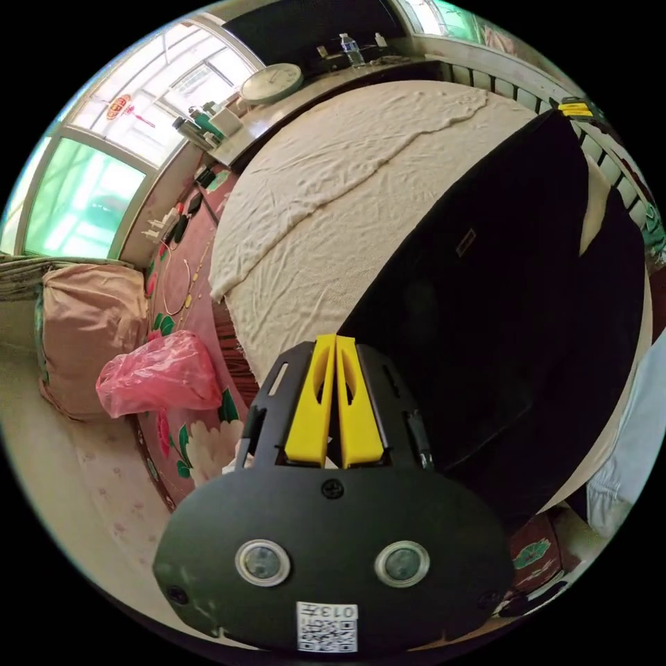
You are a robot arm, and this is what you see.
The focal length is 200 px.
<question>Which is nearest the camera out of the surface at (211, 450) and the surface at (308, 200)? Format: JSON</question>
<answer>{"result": "surface at (308, 200)"}</answer>
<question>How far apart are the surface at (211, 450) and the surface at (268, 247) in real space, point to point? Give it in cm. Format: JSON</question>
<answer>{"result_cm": 78}</answer>
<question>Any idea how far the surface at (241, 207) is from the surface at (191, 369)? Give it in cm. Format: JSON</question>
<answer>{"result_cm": 53}</answer>
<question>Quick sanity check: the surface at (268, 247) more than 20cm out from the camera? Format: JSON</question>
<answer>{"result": true}</answer>
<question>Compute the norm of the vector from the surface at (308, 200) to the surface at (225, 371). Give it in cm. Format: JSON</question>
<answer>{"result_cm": 56}</answer>
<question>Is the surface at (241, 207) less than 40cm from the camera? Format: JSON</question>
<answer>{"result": false}</answer>
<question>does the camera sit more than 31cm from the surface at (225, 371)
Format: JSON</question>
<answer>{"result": true}</answer>
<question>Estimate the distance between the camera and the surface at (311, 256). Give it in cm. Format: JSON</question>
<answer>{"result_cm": 38}</answer>
